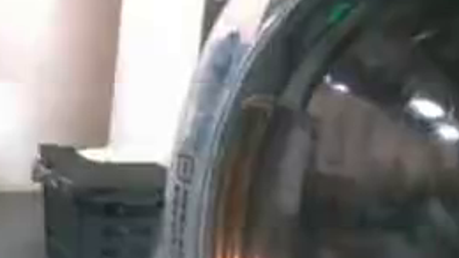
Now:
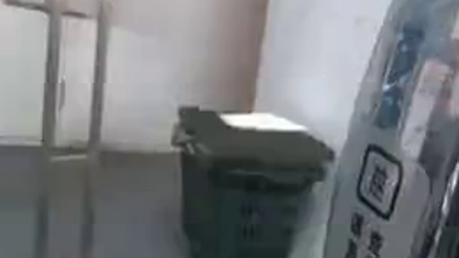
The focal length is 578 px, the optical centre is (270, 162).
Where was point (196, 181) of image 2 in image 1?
[59, 210]
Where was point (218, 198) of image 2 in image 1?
[81, 224]
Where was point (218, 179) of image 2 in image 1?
[80, 206]
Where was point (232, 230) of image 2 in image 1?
[96, 252]
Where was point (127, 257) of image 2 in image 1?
out of view
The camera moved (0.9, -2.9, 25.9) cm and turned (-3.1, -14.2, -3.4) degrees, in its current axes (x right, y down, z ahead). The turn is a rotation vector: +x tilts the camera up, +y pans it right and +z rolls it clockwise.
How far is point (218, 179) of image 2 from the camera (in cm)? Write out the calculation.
In image 1: (80, 206)
Lens distortion: small
With the camera's turn undone = (80, 206) rotated by (3.1, 14.2, 3.4) degrees = (229, 167)
Disparity in y = 167 - 179 = -12 px
Pixels from centre = 167 - 162 = 5 px
Depth = (focal length * move down - pixels from centre * move ahead) / disparity = (578 * (-2.9) - 5 * 25.9) / (-12) = (-1676.2 - 129.5) / (-12) = -1805.7 / (-12) = 150.5 cm
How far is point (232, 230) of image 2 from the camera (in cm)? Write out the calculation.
In image 1: (96, 252)
Lens distortion: small
With the camera's turn undone = (96, 252) rotated by (3.1, 14.2, 3.4) degrees = (241, 211)
Disparity in y = 211 - 230 = -19 px
Pixels from centre = 211 - 162 = 49 px
Depth = (focal length * move down - pixels from centre * move ahead) / disparity = (578 * (-2.9) - 49 * 25.9) / (-19) = (-1676.2 - 1269.1) / (-19) = -2945.3 / (-19) = 155.0 cm
